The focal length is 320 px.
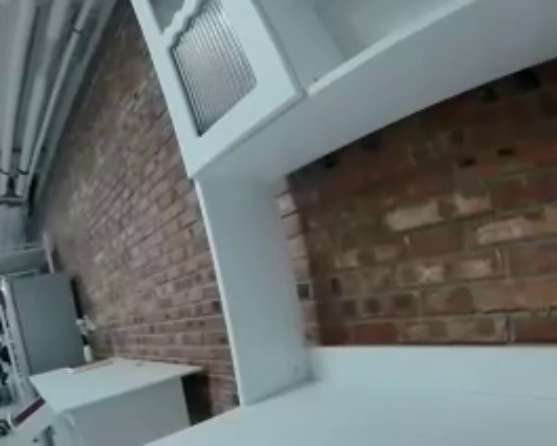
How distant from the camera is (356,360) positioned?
28.39 inches

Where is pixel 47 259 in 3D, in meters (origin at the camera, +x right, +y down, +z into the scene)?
(-2.154, 0.220, 2.531)

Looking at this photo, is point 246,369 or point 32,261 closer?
point 246,369

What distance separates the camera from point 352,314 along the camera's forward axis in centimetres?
81.8

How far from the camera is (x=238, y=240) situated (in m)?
0.729

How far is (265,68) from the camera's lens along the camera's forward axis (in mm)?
549

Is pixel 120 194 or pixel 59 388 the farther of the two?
pixel 120 194

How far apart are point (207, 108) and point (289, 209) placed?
0.378 metres

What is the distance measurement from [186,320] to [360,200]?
2.726ft

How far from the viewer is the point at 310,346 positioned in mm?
808

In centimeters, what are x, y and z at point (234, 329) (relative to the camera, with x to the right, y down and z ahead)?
(-8.2, 21.5, 64.6)

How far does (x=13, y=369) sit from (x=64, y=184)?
1.751 meters

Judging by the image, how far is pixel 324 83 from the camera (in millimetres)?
510

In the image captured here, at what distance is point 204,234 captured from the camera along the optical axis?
1.161 metres

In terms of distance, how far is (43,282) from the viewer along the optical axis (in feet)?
6.530

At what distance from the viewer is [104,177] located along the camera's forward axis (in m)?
1.692

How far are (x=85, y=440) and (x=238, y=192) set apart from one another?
0.912 m

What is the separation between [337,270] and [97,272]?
167.1cm

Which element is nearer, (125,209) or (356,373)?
(356,373)

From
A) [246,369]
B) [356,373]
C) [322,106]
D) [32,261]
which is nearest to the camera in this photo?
[322,106]

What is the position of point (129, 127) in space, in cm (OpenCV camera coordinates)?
(-65.8, -49.4, 147.0)

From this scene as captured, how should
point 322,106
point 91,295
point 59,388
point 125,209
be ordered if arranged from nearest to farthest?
point 322,106, point 59,388, point 125,209, point 91,295

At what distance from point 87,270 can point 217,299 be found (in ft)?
4.604
